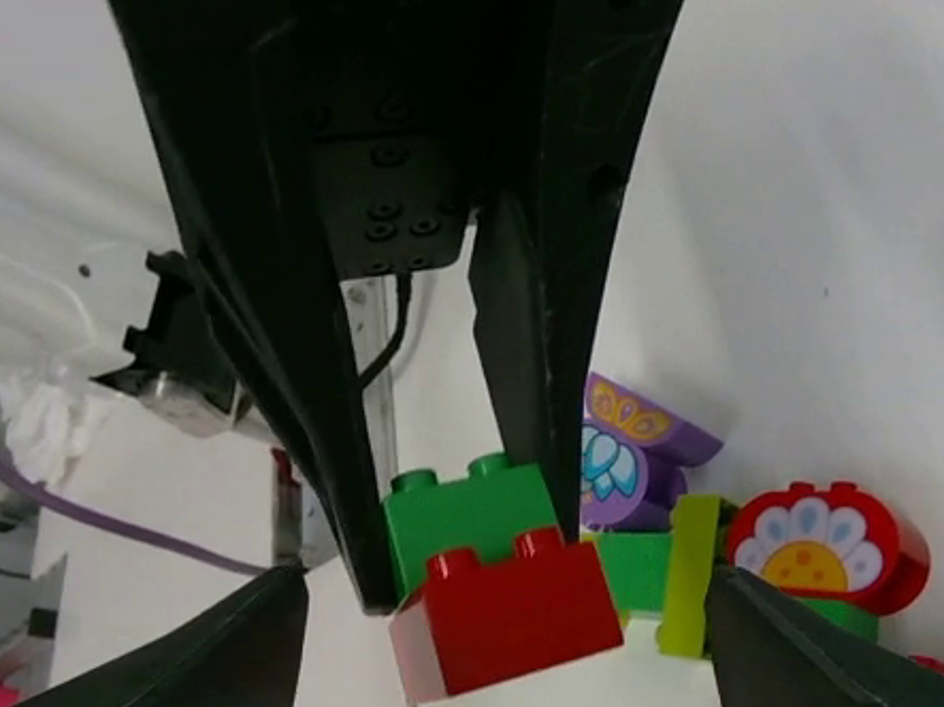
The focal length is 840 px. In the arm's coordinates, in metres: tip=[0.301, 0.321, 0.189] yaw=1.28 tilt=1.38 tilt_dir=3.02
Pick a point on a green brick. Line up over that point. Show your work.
Green brick: at (480, 510)
Where the gripper would land: (506, 587)
Gap right in the image ≈ -0.006 m
Gap up in the image ≈ 0.017 m
Image right, in the arm's axes = (cos(yaw), sin(yaw)) = (cos(1.28), sin(1.28)) = (0.287, 0.958)
Image up, in the arm's axes = (-sin(yaw), cos(yaw)) = (-0.958, 0.287)
Move = gap right · image right + gap up · image up = -0.006 · (0.287, 0.958) + 0.017 · (-0.958, 0.287) = (-0.018, -0.001) m
New position = tip + move = (0.301, 0.321) + (-0.018, -0.001) = (0.283, 0.320) m
Distance to move = √((-0.018)² + (-0.001)²) = 0.018 m
Lined up before moving (within 0.02 m)? 0.018 < 0.02, so yes
